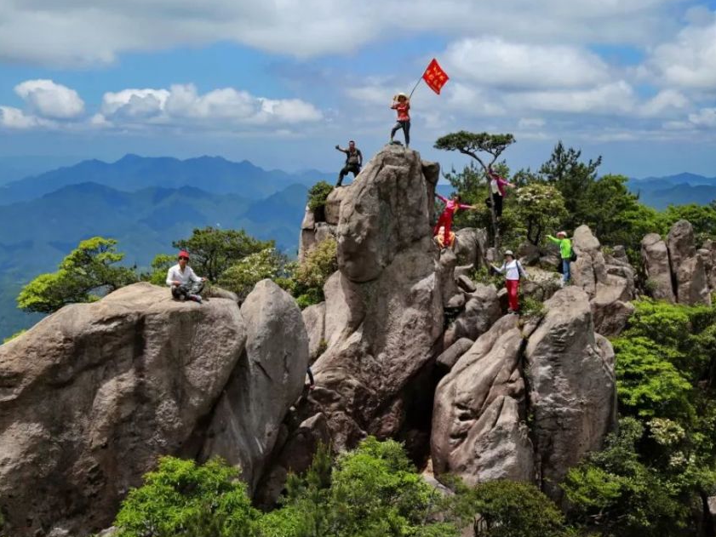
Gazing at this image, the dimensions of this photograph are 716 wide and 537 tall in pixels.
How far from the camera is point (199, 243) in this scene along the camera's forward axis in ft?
166

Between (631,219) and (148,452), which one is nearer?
(148,452)

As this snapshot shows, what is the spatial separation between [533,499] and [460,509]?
9.86 feet

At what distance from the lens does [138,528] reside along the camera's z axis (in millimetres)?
16778

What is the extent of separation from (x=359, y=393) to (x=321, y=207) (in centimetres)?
1380

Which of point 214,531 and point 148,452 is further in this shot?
point 148,452

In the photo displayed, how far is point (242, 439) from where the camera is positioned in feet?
71.3

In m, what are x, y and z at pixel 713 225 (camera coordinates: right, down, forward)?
(39.09, -4.69, 70.98)

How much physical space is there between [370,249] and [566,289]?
346 inches

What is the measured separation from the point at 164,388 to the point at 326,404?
27.3 feet

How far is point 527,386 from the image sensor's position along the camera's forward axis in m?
26.1

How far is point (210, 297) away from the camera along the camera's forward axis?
2241cm

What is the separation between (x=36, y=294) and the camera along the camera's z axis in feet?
146

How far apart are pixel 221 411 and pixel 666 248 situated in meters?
34.2

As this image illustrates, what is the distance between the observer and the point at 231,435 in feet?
70.3

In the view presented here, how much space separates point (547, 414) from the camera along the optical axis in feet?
84.7

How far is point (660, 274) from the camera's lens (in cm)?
4324

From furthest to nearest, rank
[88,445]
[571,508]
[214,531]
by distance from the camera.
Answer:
[571,508] → [88,445] → [214,531]

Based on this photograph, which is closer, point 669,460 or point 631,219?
point 669,460

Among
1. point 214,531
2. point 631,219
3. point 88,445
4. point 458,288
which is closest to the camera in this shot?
point 214,531

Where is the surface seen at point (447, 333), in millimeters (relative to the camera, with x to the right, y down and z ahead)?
(4118, 2977, 29916)

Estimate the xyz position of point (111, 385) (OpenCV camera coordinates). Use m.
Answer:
(-7.41, 3.53, 19.70)

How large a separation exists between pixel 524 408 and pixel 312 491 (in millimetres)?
11179
